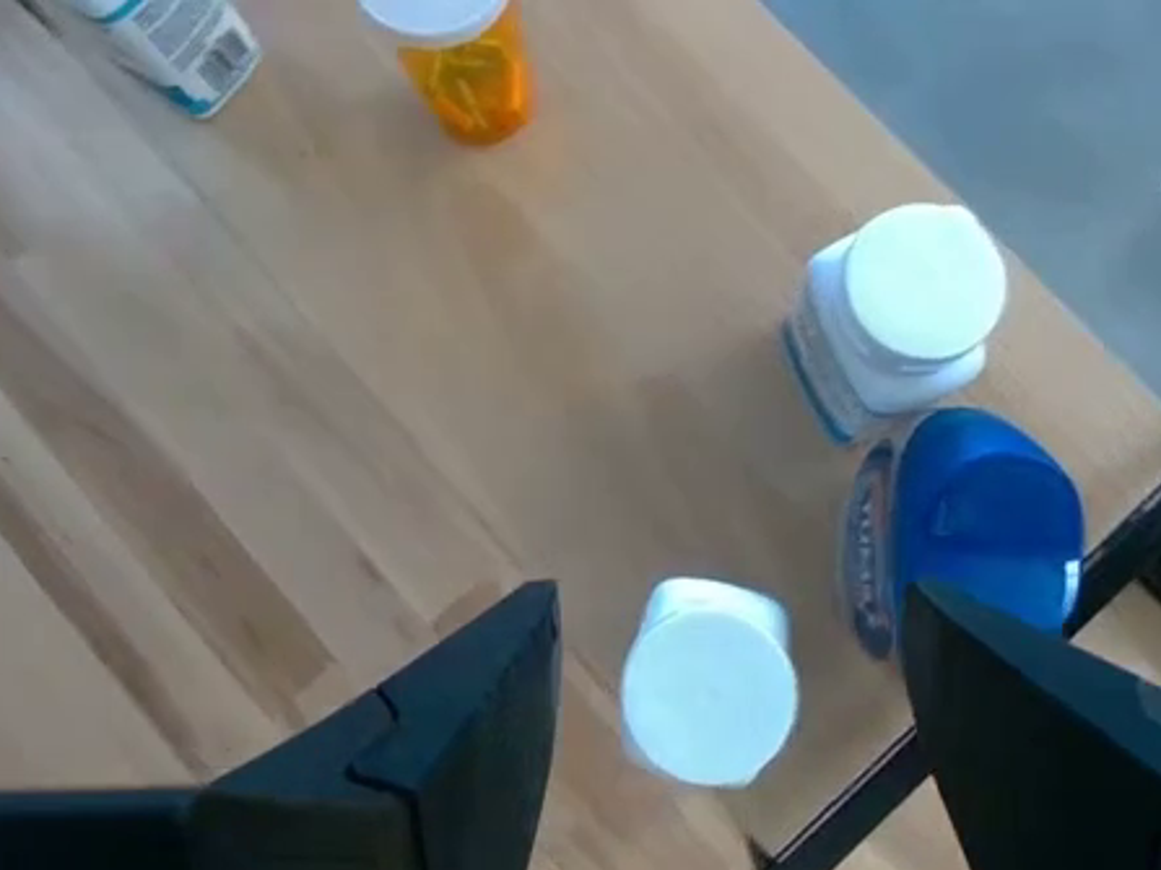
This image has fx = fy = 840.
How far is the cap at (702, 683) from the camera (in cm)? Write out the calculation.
Actual span ≈ 3.8 cm
Endpoints: (624, 683), (796, 683)
Apparent span = 796 − 624 = 172 px
Distance = focal length × actual span ÷ apparent span = 840 × 3.8 ÷ 172 = 18.6 cm
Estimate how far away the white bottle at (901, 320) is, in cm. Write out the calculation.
Actual span ≈ 4.8 cm
Endpoints: (857, 232), (940, 397)
Apparent span = √((940 − 857)² + (397 − 232)²) = 185 px
Distance = focal length × actual span ÷ apparent span = 840 × 4.8 ÷ 185 = 21.8 cm
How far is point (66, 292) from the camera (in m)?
0.444
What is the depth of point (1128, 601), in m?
0.422
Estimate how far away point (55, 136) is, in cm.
45.6
